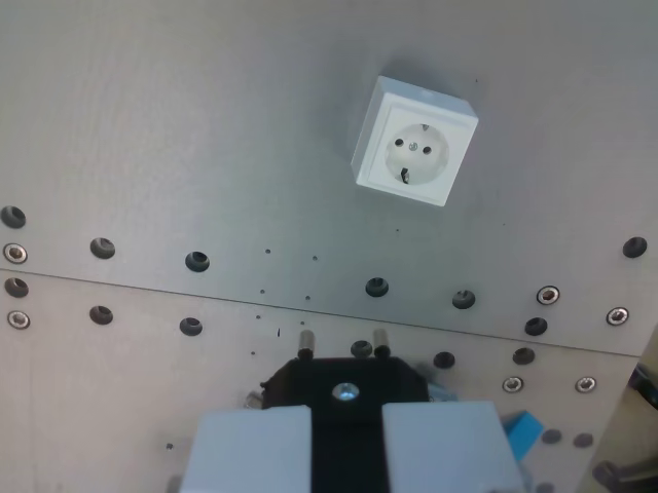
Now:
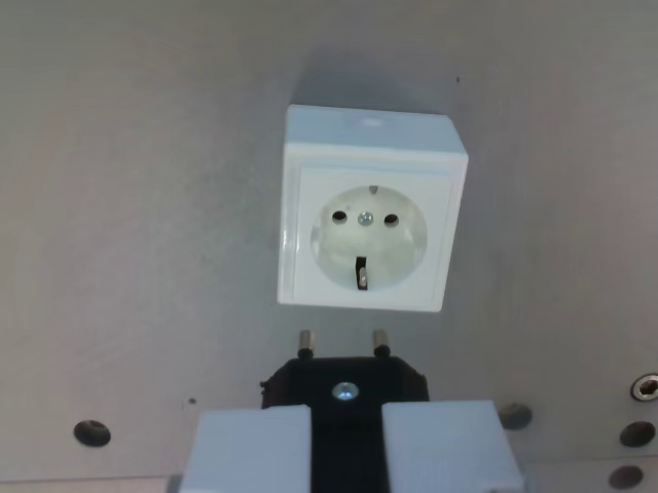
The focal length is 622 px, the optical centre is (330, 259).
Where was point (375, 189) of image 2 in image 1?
[427, 127]
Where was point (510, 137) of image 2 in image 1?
[497, 120]
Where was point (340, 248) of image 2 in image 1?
[395, 160]
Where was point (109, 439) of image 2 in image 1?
[207, 268]
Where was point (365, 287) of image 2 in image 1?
[407, 182]
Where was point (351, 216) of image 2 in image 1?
[405, 143]
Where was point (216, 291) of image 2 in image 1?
[304, 180]
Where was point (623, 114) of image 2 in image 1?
[562, 120]
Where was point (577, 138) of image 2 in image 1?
[534, 128]
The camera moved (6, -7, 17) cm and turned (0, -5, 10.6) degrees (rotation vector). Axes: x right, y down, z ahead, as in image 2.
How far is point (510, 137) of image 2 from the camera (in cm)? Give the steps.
In image 1: (497, 120)
Lens distortion: small
Corrected for the turn = (497, 120) rotated by (0, 5, -10.6) degrees = (527, 82)
Parallax in y = 82 - 137 = -55 px
Pixels from centre = 82 - 259 = -177 px
Depth = (focal length * move down - pixels from centre * move ahead) / parallax = (622 * (-7) - (-177) * 17) / (-55) = (-4354 - (-3009)) / (-55) = -1345 / (-55) = 24.5 cm
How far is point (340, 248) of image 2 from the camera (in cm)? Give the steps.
In image 1: (395, 160)
Lens distortion: small
Corrected for the turn = (395, 160) rotated by (0, 5, -10.6) degrees = (431, 143)
Parallax in y = 143 - 248 = -105 px
Pixels from centre = 143 - 259 = -116 px
Depth = (focal length * move down - pixels from centre * move ahead) / parallax = (622 * (-7) - (-116) * 17) / (-105) = (-4354 - (-1972)) / (-105) = -2382 / (-105) = 22.7 cm
